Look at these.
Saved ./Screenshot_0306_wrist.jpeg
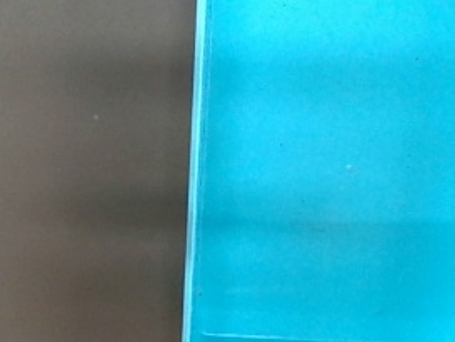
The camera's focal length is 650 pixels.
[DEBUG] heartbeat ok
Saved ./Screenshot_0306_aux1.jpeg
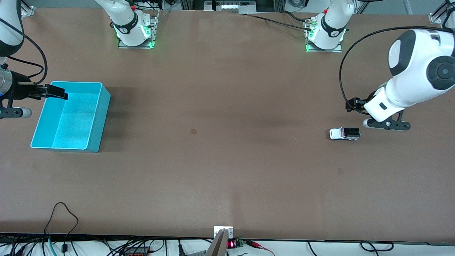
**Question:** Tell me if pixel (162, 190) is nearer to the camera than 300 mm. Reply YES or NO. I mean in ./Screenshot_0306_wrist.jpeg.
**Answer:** NO.

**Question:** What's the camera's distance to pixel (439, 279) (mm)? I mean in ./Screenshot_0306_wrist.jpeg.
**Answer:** 525

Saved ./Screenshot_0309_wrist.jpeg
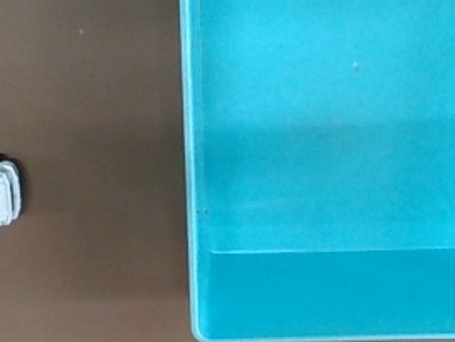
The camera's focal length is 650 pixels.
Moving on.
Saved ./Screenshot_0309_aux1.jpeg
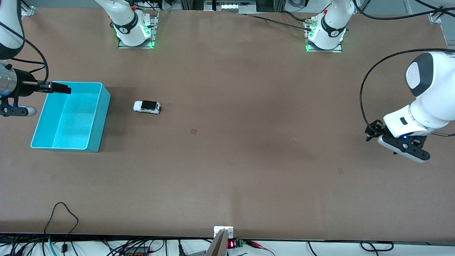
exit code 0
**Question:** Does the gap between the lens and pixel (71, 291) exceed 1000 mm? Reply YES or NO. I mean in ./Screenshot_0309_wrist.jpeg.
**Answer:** NO.

